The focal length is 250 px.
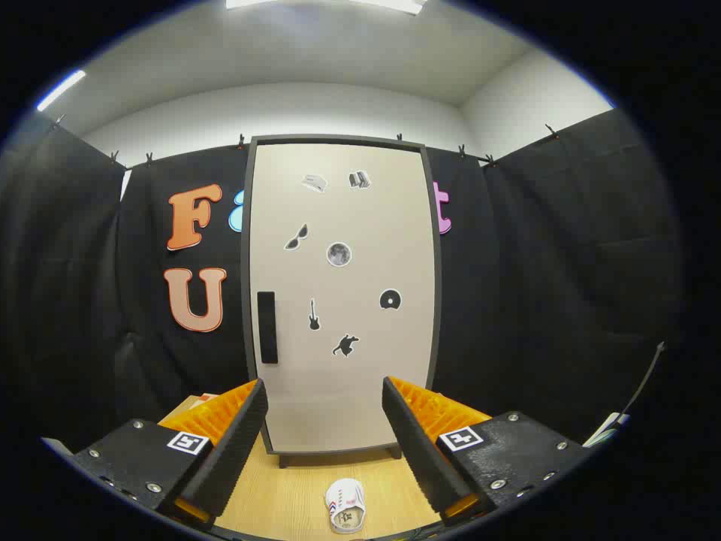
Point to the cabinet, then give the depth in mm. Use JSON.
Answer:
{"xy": [340, 300], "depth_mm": 435}

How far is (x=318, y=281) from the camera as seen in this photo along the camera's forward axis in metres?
0.428

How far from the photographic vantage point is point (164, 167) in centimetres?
83.0

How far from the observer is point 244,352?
85.1 centimetres

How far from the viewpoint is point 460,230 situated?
1.187 m

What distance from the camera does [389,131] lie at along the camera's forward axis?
1224 millimetres

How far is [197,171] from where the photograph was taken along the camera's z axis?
0.864 metres

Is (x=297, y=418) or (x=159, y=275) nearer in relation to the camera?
(x=297, y=418)

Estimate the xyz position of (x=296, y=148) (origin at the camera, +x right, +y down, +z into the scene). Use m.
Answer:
(-0.120, -0.286, 0.430)

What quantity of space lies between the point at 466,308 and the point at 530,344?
41.7 centimetres

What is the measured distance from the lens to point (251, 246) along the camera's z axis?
0.410m

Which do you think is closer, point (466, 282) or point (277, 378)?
point (277, 378)

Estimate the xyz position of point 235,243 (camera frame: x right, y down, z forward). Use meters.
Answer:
(-0.487, -0.129, 0.874)

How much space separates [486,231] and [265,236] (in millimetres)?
1181

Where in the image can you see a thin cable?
(643, 382)

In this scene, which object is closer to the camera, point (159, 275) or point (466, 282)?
point (159, 275)

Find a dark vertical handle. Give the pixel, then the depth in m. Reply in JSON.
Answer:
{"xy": [267, 327], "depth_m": 0.401}

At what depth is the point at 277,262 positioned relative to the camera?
0.416m

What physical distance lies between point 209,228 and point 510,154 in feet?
5.049

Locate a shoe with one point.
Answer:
(345, 505)

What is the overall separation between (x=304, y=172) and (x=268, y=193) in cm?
8.4
